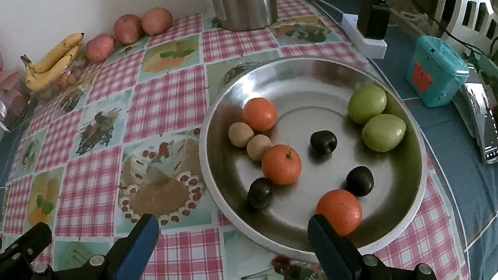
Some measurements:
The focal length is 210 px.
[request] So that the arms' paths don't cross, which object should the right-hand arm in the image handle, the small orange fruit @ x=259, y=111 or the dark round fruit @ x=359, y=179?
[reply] the dark round fruit
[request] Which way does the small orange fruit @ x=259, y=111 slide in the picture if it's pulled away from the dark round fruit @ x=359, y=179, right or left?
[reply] left
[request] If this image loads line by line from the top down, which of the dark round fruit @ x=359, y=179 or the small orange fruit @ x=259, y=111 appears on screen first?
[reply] the small orange fruit
